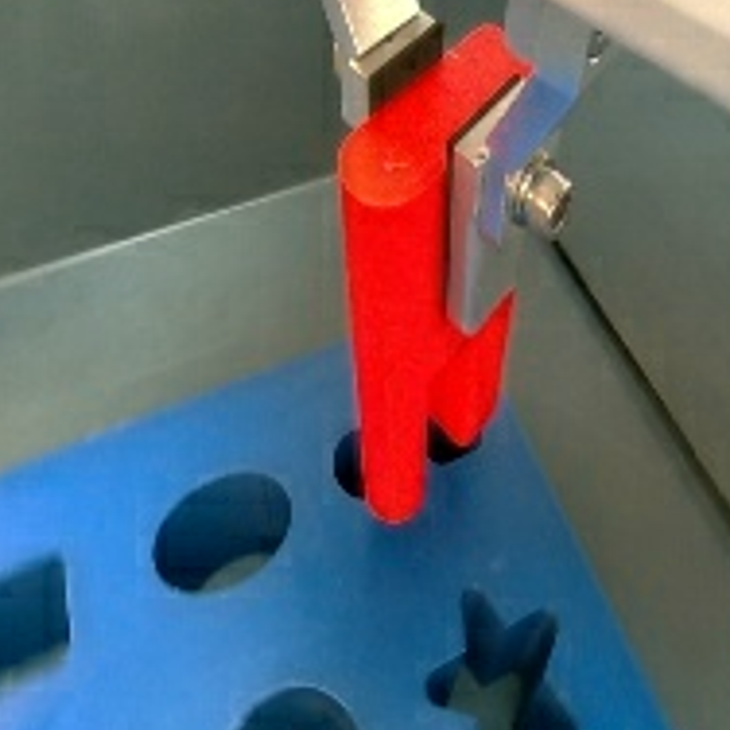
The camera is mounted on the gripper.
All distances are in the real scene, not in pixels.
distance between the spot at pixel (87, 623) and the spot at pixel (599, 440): 22 cm
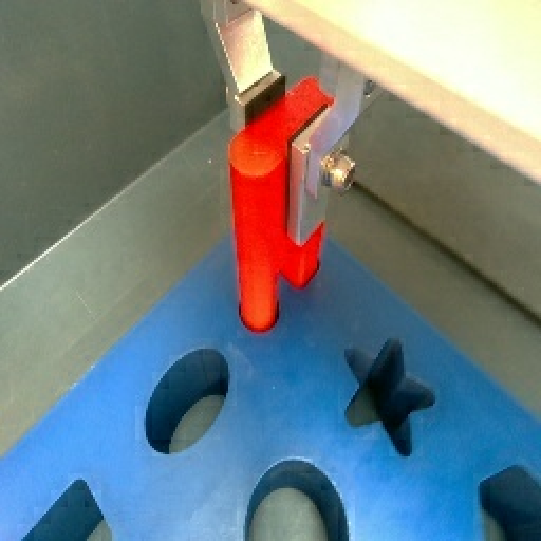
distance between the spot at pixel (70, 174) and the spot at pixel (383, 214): 26 cm
